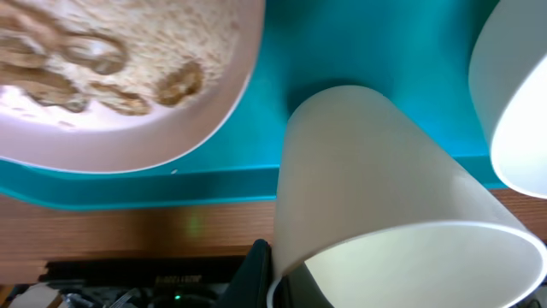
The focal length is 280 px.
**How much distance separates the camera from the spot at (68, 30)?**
4 in

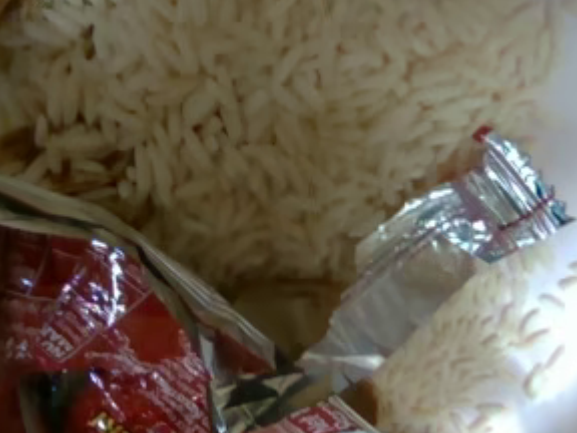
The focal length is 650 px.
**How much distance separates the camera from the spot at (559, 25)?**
4 in

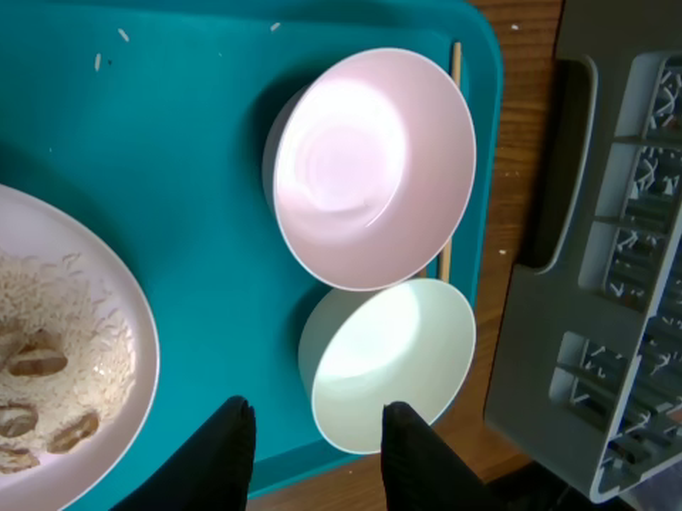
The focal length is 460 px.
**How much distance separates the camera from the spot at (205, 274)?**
10 in

